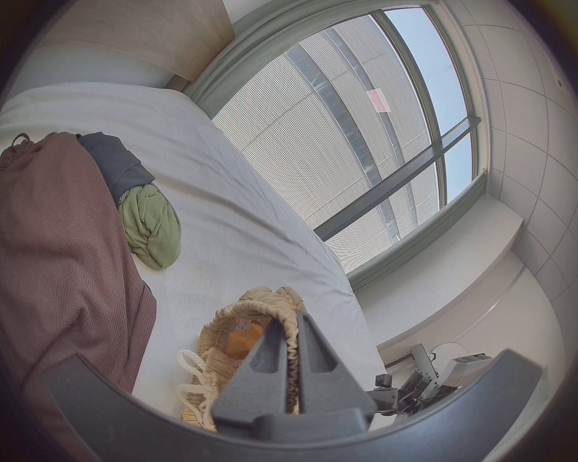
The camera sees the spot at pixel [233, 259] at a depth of 33 centimeters.
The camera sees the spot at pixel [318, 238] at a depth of 138 centimeters.
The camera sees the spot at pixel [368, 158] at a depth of 123 centimeters.
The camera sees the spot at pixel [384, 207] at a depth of 144 centimeters.
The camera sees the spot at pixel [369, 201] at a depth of 136 centimeters.
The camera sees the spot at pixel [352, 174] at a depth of 130 centimeters.
